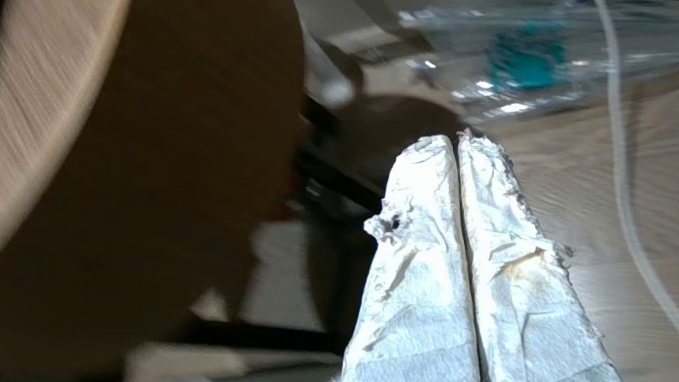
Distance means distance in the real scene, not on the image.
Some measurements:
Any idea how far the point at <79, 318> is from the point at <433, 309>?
approx. 29.9 centimeters
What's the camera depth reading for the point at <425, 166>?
approx. 10.1 centimeters
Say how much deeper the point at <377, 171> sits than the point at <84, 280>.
approx. 57.5 centimeters
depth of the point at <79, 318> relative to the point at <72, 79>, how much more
approx. 5.1 centimeters
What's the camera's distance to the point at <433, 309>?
approx. 7.6 centimeters
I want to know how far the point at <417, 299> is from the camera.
approx. 7.7 centimeters
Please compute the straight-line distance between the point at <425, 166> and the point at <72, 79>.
approx. 22.7 centimeters
